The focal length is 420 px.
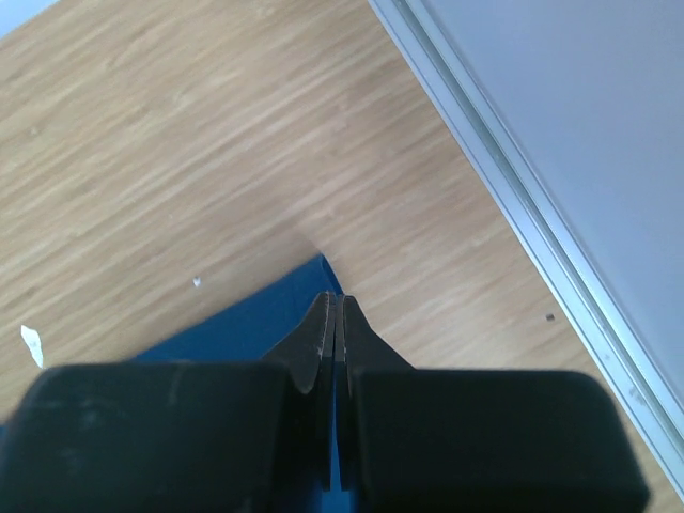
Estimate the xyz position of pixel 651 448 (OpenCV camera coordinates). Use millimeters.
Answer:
(182, 114, 245)

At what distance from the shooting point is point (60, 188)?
271mm

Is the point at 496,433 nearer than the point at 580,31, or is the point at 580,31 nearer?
the point at 496,433

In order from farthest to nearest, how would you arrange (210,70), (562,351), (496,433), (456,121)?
(456,121) → (210,70) → (562,351) → (496,433)

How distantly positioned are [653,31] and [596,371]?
186 millimetres

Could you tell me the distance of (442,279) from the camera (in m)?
0.251

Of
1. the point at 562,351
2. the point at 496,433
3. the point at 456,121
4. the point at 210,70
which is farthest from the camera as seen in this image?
the point at 456,121

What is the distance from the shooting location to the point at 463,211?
0.252 m

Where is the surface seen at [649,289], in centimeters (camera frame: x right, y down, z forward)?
(19.9, 2.2, 27.0)

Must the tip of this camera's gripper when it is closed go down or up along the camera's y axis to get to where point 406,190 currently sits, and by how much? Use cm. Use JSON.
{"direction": "up", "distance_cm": 5.8}

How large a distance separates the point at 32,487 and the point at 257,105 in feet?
0.858

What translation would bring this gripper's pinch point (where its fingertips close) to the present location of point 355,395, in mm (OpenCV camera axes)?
(4, -5, -111)

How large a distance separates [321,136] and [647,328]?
0.250 metres

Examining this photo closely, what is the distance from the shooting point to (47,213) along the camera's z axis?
27.1 cm

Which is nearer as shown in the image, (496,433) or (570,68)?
(496,433)

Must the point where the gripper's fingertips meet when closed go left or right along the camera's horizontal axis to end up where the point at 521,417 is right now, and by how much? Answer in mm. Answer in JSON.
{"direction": "right", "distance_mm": 17}

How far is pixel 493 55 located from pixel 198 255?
0.787ft

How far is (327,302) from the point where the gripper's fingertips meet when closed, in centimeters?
1.6

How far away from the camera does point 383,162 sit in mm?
256

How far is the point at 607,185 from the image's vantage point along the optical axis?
266 mm

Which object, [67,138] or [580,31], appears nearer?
[580,31]

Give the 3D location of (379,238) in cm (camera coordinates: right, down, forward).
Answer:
(2.2, -1.0, 25.5)

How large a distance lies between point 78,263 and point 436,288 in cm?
22.8

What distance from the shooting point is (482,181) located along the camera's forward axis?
0.833 feet

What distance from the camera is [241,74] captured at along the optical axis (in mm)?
265

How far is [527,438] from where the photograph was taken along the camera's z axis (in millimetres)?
31

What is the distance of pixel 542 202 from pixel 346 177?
0.466ft
